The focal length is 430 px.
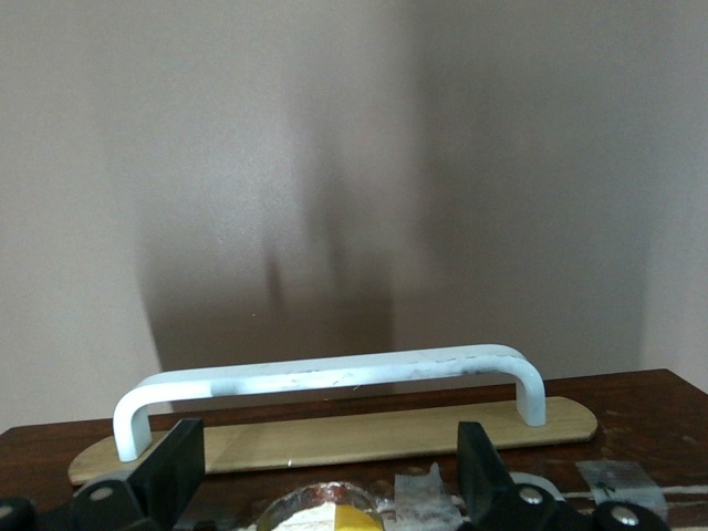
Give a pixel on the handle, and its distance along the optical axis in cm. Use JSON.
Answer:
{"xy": [332, 376], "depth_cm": 16.7}

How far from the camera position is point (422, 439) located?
0.556ft

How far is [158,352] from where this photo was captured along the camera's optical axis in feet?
1.037

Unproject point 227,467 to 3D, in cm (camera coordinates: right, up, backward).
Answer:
(-5.0, -7.6, -16.3)

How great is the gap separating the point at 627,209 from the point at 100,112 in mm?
352

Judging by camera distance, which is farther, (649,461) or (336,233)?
(336,233)

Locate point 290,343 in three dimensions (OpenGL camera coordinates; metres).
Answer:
(-0.049, -0.054, -0.314)

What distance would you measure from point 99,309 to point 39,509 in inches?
6.56

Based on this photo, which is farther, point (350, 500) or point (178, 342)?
point (178, 342)

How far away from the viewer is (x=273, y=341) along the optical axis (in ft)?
1.030

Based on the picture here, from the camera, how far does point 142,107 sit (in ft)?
0.884

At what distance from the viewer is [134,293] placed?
30.3cm

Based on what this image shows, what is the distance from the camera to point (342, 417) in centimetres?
18.7

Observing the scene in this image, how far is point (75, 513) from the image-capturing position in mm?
100

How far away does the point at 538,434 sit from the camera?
0.170 m

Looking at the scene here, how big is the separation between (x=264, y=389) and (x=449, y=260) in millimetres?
173

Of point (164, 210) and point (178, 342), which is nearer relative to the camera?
point (164, 210)

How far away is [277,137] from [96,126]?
0.116 meters
